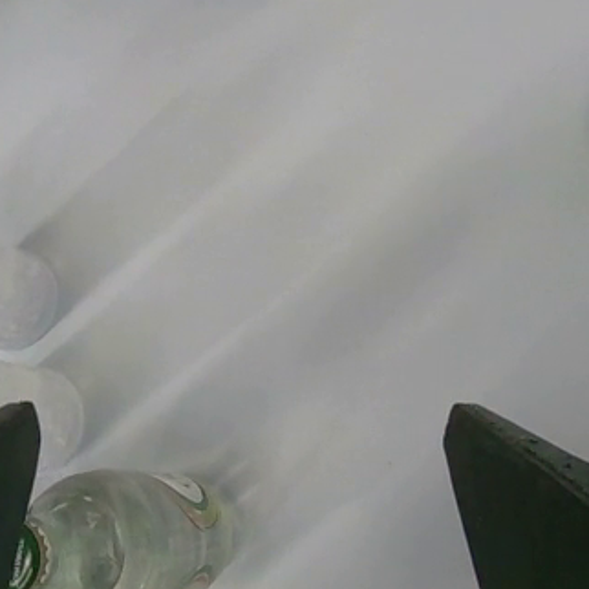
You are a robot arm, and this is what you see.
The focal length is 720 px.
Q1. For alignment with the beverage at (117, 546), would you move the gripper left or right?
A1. left

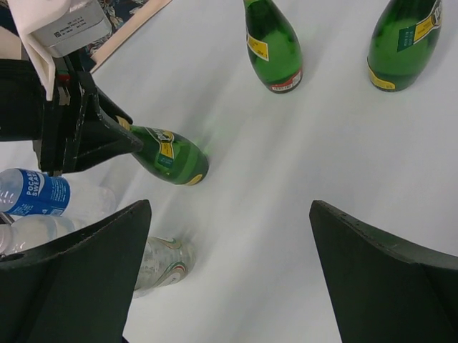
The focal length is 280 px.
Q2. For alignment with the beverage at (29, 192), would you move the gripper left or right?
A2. left

